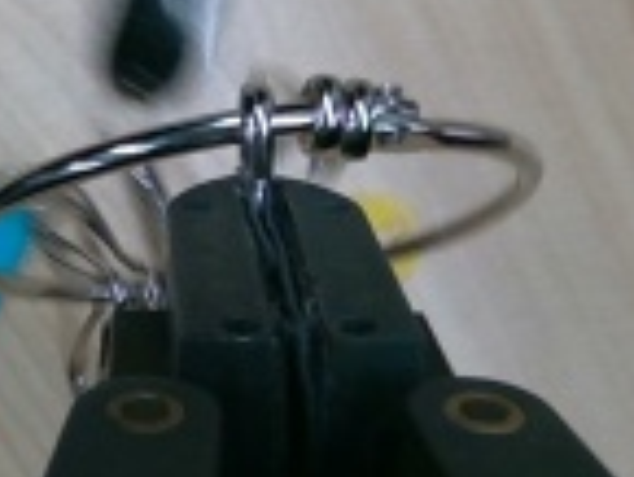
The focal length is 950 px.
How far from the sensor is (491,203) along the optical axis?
0.222 metres

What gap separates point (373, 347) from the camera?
8.0 centimetres

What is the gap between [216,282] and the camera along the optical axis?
0.089 meters

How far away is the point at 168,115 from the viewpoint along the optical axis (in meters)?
0.203

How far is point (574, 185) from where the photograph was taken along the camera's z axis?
0.226m

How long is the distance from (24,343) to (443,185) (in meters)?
0.098

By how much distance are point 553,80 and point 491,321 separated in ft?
0.185

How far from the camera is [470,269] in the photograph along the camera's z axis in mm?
221

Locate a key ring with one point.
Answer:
(255, 159)

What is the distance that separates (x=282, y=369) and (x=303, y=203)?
0.032 m

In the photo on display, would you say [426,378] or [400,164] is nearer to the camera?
[426,378]

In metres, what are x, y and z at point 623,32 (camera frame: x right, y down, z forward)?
(0.069, -0.047, 0.229)

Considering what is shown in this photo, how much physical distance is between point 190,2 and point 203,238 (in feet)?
0.389

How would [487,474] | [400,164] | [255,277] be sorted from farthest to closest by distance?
[400,164] > [255,277] > [487,474]

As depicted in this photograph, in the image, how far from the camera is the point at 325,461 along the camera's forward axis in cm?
8.0

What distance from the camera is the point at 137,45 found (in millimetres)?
201

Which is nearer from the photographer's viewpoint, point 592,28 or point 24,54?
point 24,54

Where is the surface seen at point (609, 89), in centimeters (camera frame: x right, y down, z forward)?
(6.6, -3.4, 22.8)
